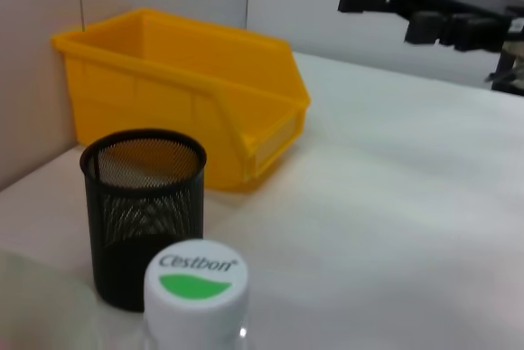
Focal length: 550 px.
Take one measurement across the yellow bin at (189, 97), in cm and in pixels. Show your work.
Real span ≈ 24.5 cm
Opposite edges: (64, 67), (303, 129)
Apparent span = √((303 - 64)² + (129 - 67)²) = 247 px
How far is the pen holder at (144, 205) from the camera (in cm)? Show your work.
Real span ≈ 7.4 cm
Opposite edges: (90, 226), (203, 213)
Apparent span = √((203 - 90)² + (226 - 213)²) = 114 px
Distance = focal length · real span / apparent span = 550 · 7.4 / 114 = 35.7 cm
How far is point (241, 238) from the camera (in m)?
0.46
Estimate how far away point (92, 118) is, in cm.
55.3
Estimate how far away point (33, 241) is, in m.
0.45
